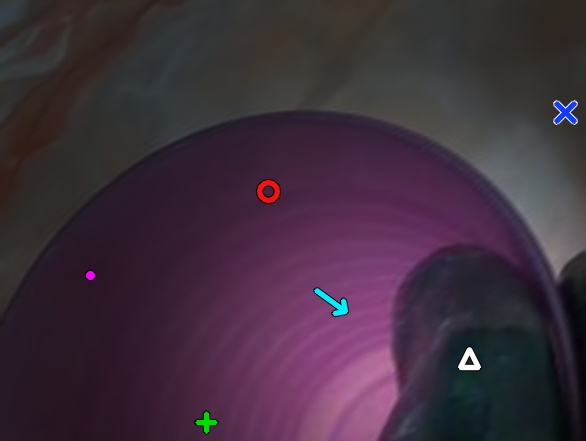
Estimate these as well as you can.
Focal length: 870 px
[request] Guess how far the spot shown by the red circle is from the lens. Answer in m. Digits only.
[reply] 0.134
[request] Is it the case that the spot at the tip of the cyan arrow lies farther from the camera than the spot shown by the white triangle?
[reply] yes
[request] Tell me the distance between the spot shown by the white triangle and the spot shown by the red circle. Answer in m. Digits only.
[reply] 0.070
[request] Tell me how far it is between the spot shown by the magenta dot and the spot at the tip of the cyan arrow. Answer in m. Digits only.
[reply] 0.044
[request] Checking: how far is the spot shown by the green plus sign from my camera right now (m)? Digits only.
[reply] 0.145
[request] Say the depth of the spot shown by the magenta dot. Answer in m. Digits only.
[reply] 0.130
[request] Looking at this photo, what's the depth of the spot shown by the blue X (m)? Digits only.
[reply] 0.233
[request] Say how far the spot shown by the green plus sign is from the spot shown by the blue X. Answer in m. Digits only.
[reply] 0.141
